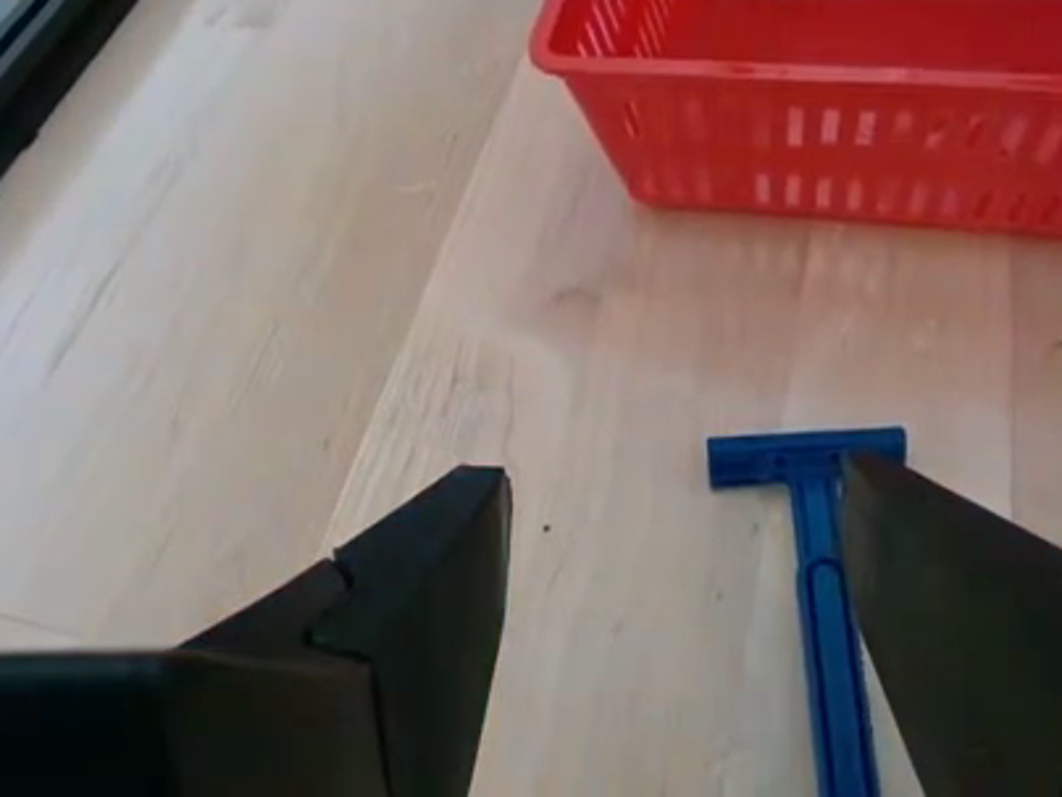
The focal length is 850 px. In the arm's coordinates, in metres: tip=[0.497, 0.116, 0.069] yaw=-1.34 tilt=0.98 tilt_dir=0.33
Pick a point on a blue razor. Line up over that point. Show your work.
Blue razor: pixel (810, 561)
Spot straight below the gripper: (699, 636)
Offset right in the picture ~ 0.024 m
Offset up in the picture ~ 0.013 m
Picture right, in the arm's axes = (cos(yaw), sin(yaw)) = (cos(-1.34), sin(-1.34)) = (0.229, -0.973)
Picture up, in the arm's axes = (-sin(yaw), cos(yaw)) = (0.973, 0.229)
Move = offset right * picture right + offset up * picture up = 0.024 * (0.229, -0.973) + 0.013 * (0.973, 0.229) = (0.018, -0.020) m
Target = tip + move = (0.497, 0.116) + (0.018, -0.020) = (0.515, 0.096) m
Distance to move = sqrt(0.018**2 + (-0.020)**2) = 0.027 m
Lined up to begin with (within 0.02 m)? 0.027 >= 0.02, so no
